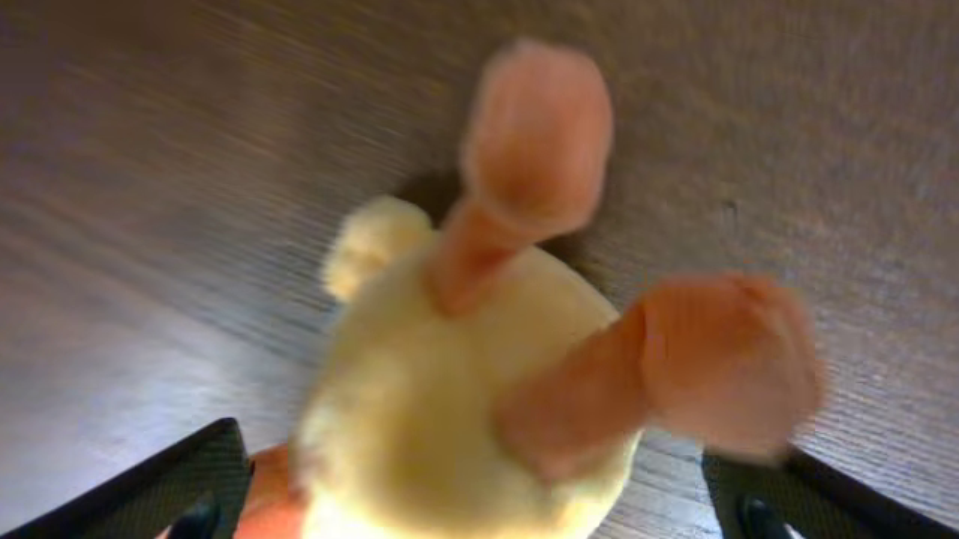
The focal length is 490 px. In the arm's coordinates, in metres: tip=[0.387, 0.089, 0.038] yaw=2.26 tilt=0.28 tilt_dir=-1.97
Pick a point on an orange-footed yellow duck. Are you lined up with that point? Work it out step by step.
Orange-footed yellow duck: pixel (435, 404)
Spot straight below the gripper: (476, 442)
Error right in the picture ≈ -0.007 m
Error up in the picture ≈ 0.011 m
Picture right, in the arm's axes = (cos(yaw), sin(yaw)) = (cos(2.26), sin(2.26)) = (-0.636, 0.772)
Picture up, in the arm's axes = (-sin(yaw), cos(yaw)) = (-0.772, -0.636)
Move = error right * picture right + error up * picture up = -0.007 * (-0.636, 0.772) + 0.011 * (-0.772, -0.636) = (-0.004, -0.012) m
New position = tip + move = (0.387, 0.089) + (-0.004, -0.012) = (0.383, 0.077) m
Distance to move = sqrt((-0.004)^2 + (-0.012)^2) = 0.013 m
Lined up (within 0.02 m)? 0.013 < 0.02, so yes
